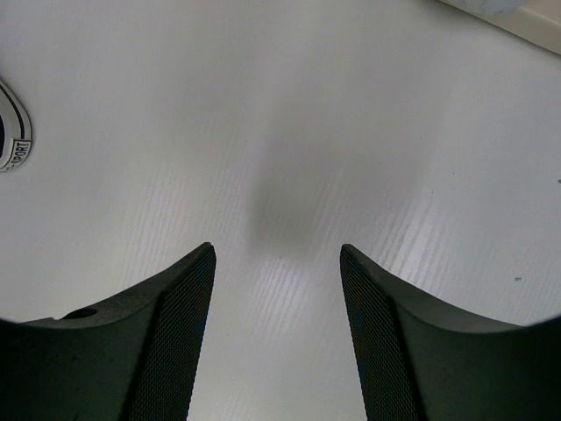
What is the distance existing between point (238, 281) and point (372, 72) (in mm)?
178

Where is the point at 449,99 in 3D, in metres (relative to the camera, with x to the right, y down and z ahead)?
(0.114, -0.076, 0.233)

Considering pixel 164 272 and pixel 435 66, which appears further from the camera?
pixel 435 66

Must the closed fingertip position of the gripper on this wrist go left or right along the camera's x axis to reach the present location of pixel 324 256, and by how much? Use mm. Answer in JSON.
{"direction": "right", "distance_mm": 34}

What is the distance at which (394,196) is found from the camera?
24.2 cm

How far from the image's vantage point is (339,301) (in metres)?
0.251

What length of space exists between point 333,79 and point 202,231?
0.479ft

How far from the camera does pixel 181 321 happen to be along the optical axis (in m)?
0.100

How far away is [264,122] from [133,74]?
0.347ft

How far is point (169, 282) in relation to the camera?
0.321ft

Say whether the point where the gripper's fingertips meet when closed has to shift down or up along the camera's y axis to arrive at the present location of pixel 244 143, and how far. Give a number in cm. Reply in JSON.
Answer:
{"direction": "up", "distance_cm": 6.7}

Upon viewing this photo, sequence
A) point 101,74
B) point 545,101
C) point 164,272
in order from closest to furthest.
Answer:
point 164,272 < point 545,101 < point 101,74

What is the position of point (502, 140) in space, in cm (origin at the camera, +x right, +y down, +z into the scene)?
(15.0, -4.7, 23.1)

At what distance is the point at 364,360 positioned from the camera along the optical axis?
108 mm

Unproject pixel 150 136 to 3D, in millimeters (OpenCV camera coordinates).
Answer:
(-99, -55, 257)

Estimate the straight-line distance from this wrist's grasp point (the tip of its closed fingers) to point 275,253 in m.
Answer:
0.105

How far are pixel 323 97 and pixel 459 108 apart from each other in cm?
9.3

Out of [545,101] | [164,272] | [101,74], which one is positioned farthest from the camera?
[101,74]

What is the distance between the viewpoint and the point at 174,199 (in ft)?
0.850

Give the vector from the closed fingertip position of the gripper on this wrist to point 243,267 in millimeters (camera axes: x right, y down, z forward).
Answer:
(-26, 25, 108)

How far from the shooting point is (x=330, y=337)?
0.254 m

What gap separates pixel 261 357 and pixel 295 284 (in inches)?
2.49

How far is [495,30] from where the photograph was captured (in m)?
0.226

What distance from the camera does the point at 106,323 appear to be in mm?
64

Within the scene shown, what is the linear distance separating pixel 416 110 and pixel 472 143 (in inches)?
1.74

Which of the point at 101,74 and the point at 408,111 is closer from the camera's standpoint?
the point at 408,111
